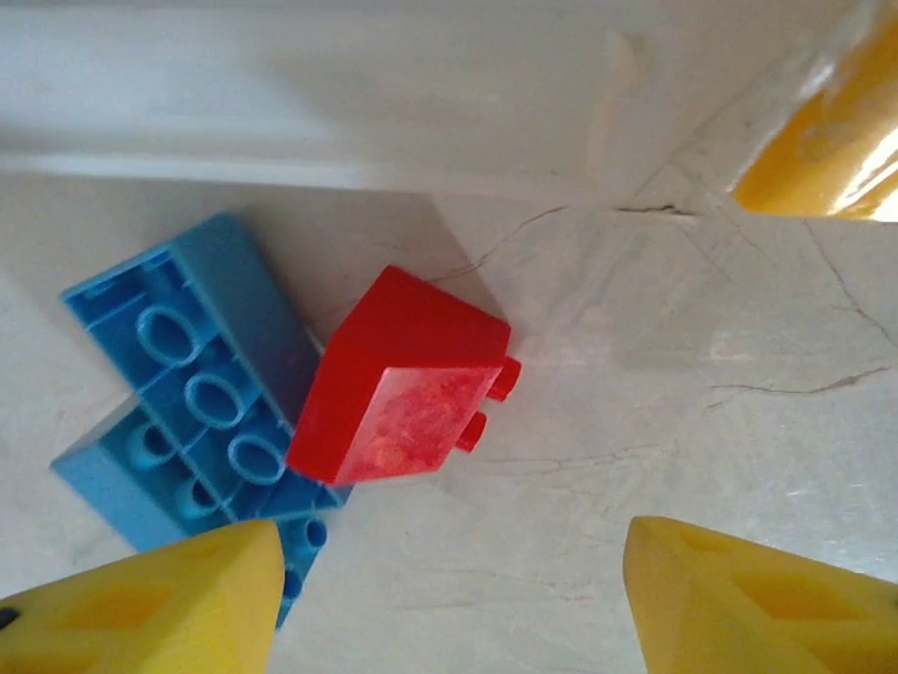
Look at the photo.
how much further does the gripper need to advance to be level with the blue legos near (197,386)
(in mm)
29
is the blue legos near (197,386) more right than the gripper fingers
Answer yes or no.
No
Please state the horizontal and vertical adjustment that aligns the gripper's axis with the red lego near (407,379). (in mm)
left by 7 / up by 26
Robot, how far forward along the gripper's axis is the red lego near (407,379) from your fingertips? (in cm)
1.2
